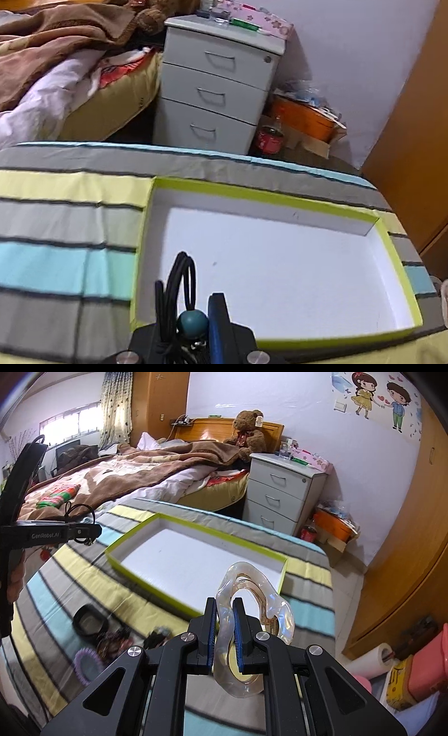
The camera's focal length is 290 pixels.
The camera sees the teal bead @ <193, 324> at a depth of 3.9 inches.
Measured point to point, point <415, 283> and point <191, 198> are 12.3 inches apart.
The distance from the camera to the shallow box @ <397, 268> is 10.9 inches.
When point <267, 329> and point <334, 223> are compared by camera distance, the farther is point <334, 223>.
